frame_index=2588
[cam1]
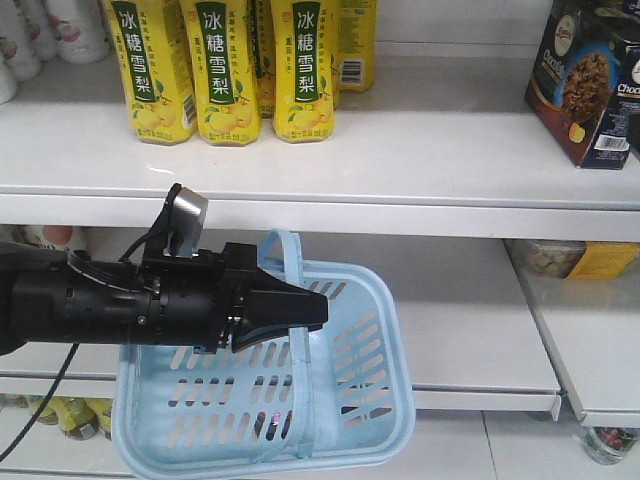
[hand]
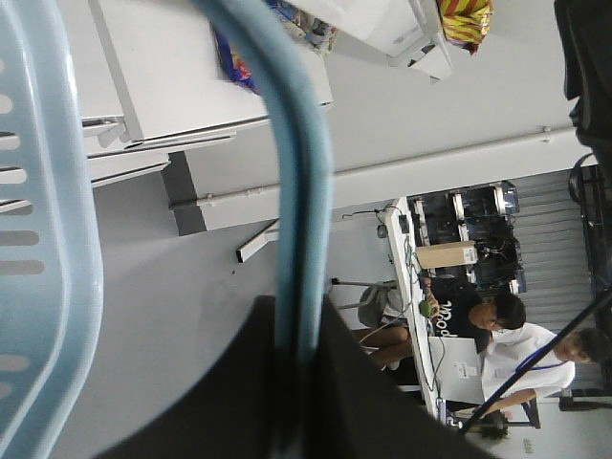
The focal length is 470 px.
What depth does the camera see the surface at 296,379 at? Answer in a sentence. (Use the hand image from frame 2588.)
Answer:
The surface at 296,379 has a depth from the camera of 9 cm.
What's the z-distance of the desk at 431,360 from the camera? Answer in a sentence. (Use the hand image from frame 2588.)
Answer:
The range from the camera to the desk at 431,360 is 196 cm.
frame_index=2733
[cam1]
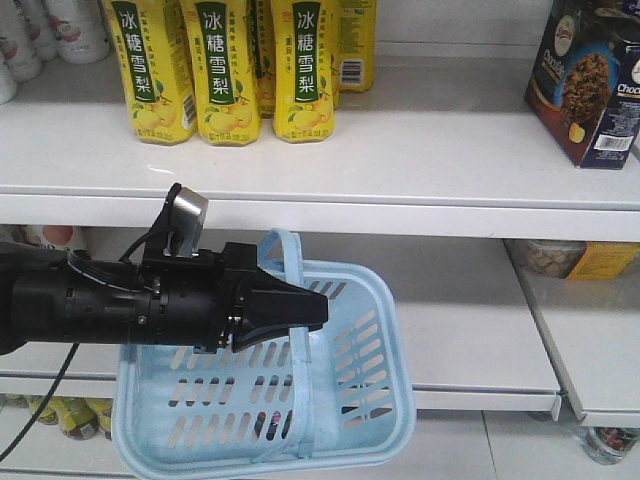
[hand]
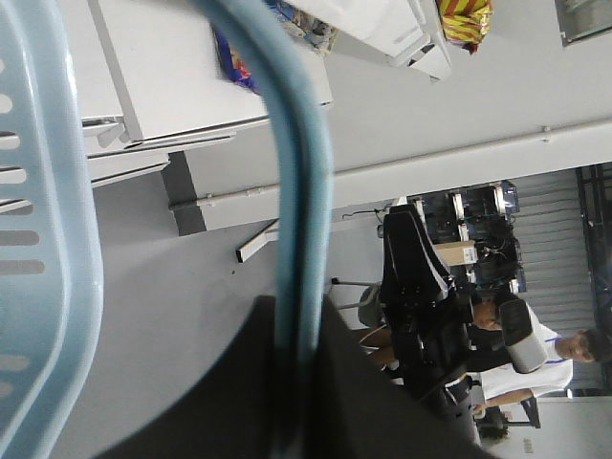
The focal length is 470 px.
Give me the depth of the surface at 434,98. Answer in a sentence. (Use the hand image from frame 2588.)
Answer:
The image puts the surface at 434,98 at a depth of 131 cm.
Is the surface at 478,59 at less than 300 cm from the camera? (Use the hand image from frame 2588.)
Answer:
yes
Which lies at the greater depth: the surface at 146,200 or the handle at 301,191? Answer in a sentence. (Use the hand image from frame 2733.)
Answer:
Of the surface at 146,200 and the handle at 301,191, the one farther from the camera is the surface at 146,200.
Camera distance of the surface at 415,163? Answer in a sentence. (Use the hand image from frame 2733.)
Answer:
The distance between the camera and the surface at 415,163 comes out to 138 cm.
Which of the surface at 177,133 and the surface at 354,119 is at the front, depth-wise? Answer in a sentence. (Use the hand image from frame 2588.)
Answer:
Of the surface at 177,133 and the surface at 354,119, the one in front from the camera's view is the surface at 177,133.
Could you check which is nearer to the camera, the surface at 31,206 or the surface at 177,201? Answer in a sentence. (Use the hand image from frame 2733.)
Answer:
Out of the surface at 31,206 and the surface at 177,201, closest to the camera is the surface at 31,206.
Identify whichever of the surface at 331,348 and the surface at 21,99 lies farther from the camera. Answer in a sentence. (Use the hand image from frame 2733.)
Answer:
Between the surface at 21,99 and the surface at 331,348, the one that lies farther from the camera is the surface at 21,99.
